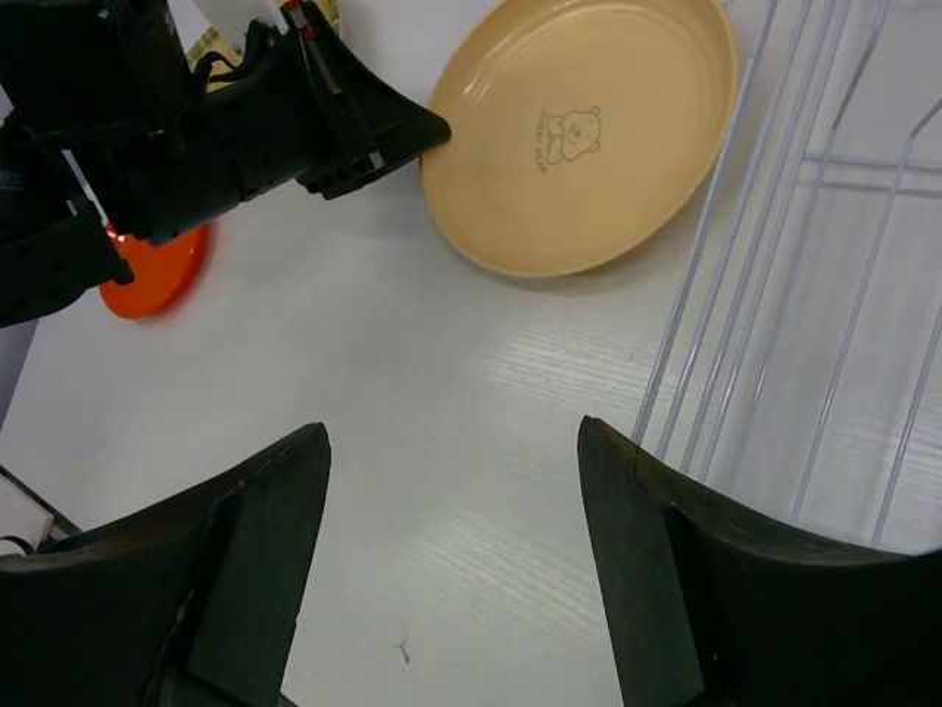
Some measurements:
forward gap from fingertips along the approach axis to the dish rack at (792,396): 86 mm
forward reach from fingertips to the small beige plate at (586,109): 271 mm
the dish rack horizontal offset from tool tip: 162 mm to the right
